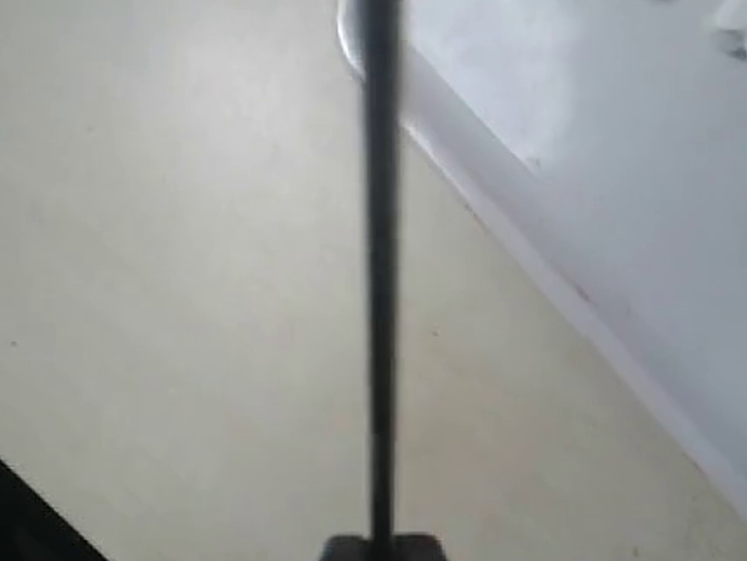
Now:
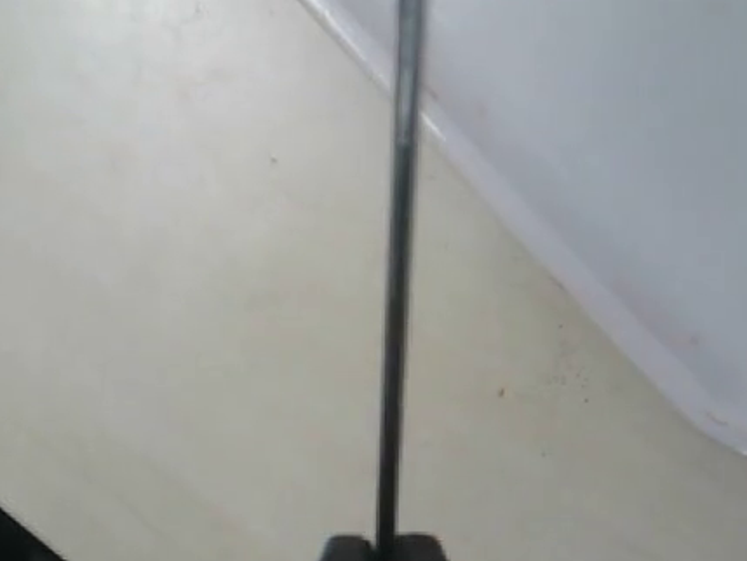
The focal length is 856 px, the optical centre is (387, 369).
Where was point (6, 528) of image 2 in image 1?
out of view
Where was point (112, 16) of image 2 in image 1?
[298, 202]
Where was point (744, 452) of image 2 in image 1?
out of view
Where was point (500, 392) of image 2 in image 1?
[636, 553]
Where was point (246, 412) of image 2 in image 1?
hidden
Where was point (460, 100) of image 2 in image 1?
[606, 298]
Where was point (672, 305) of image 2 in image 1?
out of view
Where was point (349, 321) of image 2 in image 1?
[497, 477]
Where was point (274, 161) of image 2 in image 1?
[435, 334]
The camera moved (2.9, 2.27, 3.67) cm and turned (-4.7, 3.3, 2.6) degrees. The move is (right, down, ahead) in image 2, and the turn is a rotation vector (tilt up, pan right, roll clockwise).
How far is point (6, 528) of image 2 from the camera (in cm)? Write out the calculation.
Same point in image 1: out of view, so can't triangulate
Depth ≈ 27.4 cm
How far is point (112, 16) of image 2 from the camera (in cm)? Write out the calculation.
Same point in image 1: (298, 202)
Lens distortion: small
With the camera's turn undone = (298, 202) rotated by (4.7, -3.3, -2.6) degrees = (236, 132)
Shift in x = 236 − 112 = 124 px
Pixels from centre = 236 − 387 = -151 px
Depth = (focal length × move right − pixels from centre × move ahead) ÷ shift = (856 × 2.9 − (-151) × 3.67) ÷ 124 = (2482.4 − (-554.17)) ÷ 124 = 3036.57 ÷ 124 = 24.5 cm
